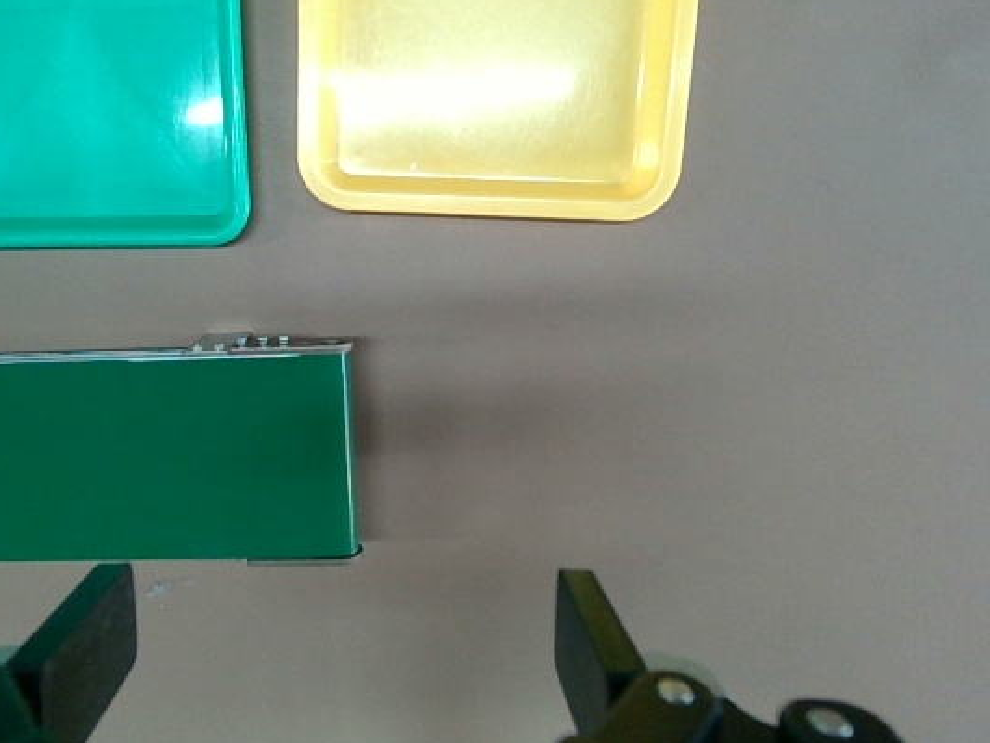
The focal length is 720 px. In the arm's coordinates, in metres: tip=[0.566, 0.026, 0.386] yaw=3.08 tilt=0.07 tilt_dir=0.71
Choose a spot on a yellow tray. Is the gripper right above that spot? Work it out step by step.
Yellow tray: pixel (500, 23)
Spot straight below the gripper: (405, 320)
Error right in the picture: about 0.070 m
Error up in the picture: about 0.212 m
Picture right, in the arm's axes = (cos(yaw), sin(yaw)) = (cos(3.08), sin(3.08)) = (-0.998, 0.062)
Picture up, in the arm's axes = (-sin(yaw), cos(yaw)) = (-0.062, -0.998)
Move = error right * picture right + error up * picture up = 0.070 * (-0.998, 0.062) + 0.212 * (-0.062, -0.998) = (-0.083, -0.207) m
Goal = tip + move = (0.566, 0.026) + (-0.083, -0.207) = (0.483, -0.181) m
Length of the move = sqrt((-0.083)^2 + (-0.207)^2) = 0.223 m
Lined up (within 0.02 m)? 0.223 >= 0.02, so no
